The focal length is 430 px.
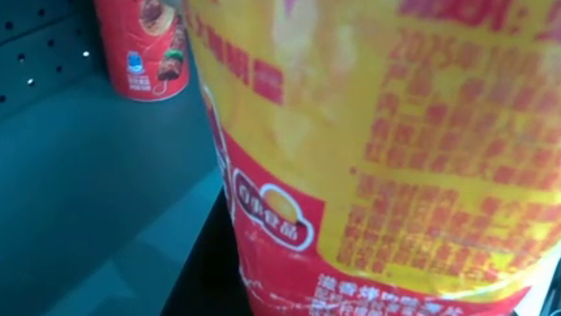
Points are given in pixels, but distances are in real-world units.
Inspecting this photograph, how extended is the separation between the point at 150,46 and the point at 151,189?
0.352 ft

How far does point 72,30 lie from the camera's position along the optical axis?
33.9 cm

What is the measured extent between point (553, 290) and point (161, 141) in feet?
1.32

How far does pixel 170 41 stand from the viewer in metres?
0.33

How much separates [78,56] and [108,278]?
0.19 meters

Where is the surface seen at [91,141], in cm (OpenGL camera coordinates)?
(-14.1, 1.2, -32.1)

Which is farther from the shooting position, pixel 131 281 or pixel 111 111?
pixel 111 111

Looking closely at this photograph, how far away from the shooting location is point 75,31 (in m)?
0.34

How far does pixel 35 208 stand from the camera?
0.28 metres

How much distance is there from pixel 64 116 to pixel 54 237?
0.11 meters

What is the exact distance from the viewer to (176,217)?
0.29 metres

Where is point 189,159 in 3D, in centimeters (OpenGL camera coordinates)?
(-6.9, -0.2, -32.6)

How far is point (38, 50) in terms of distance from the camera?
0.32m

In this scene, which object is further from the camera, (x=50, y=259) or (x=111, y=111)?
(x=111, y=111)

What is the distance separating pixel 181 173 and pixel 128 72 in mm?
93

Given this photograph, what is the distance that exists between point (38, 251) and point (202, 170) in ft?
0.39

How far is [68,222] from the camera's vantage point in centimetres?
27.5

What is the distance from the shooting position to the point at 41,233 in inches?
10.53

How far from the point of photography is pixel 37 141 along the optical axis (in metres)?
0.31

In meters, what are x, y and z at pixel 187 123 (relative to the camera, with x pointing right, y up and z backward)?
(-0.076, 0.028, -0.349)
